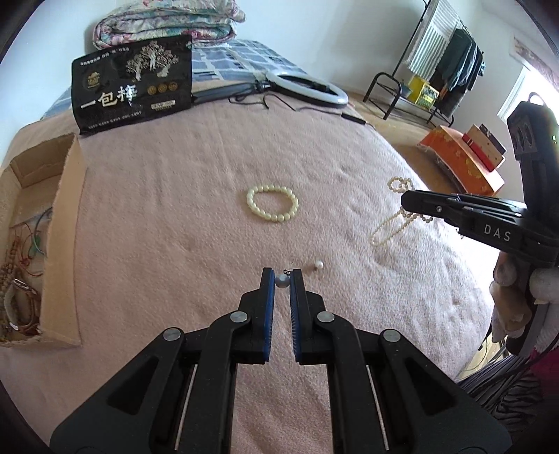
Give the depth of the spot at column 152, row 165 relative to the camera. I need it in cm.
24.7 centimeters
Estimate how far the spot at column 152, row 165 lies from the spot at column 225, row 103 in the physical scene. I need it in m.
0.225 meters
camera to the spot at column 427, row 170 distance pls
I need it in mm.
1244 millimeters
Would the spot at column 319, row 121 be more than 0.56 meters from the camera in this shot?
no
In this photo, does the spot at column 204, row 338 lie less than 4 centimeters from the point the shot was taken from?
no
